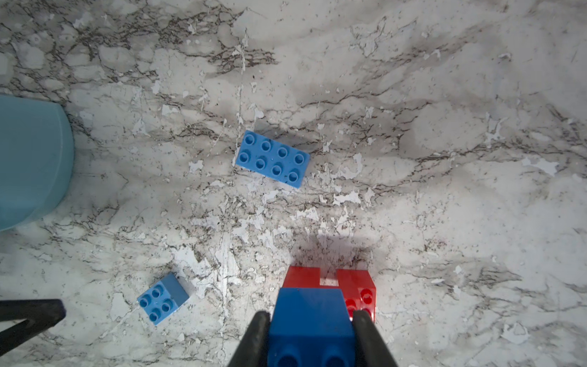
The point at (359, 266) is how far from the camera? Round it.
0.23 meters
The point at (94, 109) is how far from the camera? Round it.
0.26 meters
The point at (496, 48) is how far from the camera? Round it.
0.21 meters
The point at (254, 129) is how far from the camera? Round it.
0.24 meters
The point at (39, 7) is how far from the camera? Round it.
0.26 meters
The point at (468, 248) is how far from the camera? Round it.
0.22 meters
